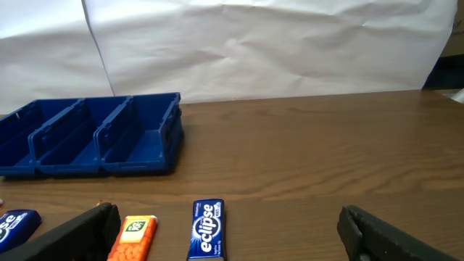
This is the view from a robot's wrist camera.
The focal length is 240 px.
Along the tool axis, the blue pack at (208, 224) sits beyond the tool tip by 11.0 cm.
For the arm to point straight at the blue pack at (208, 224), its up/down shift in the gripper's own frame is 14.1 cm down.
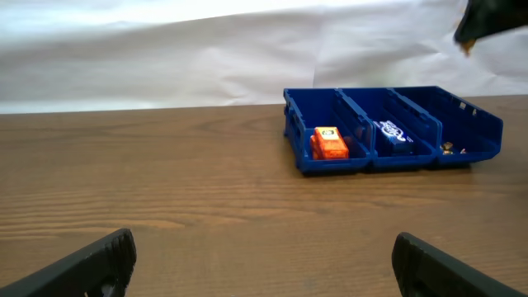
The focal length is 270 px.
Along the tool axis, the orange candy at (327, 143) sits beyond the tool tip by 29.0 cm.
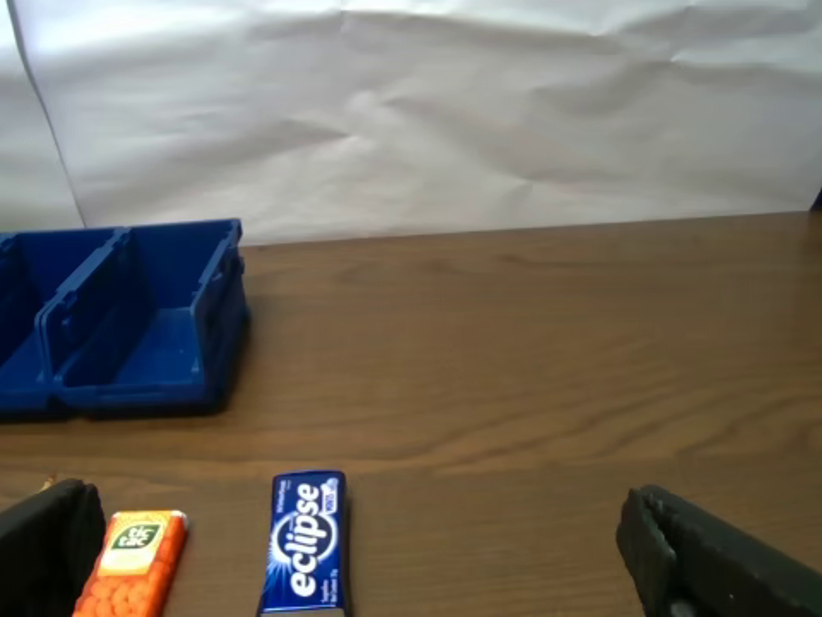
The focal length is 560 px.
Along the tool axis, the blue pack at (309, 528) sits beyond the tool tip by 11.1 cm.
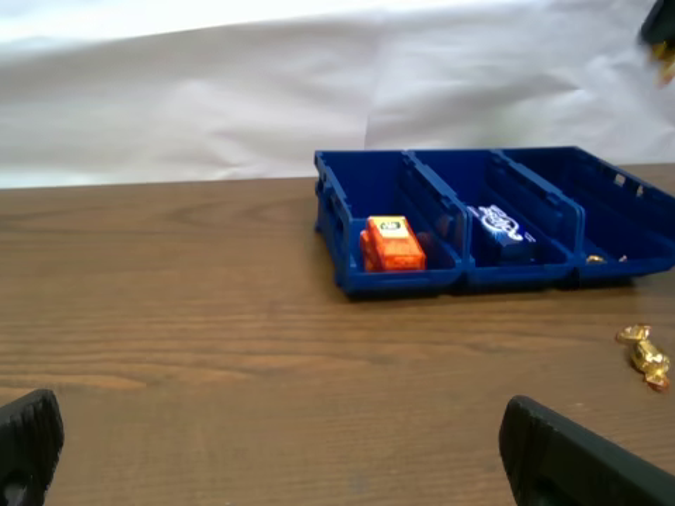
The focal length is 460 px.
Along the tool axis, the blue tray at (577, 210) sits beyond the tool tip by 29.6 cm.
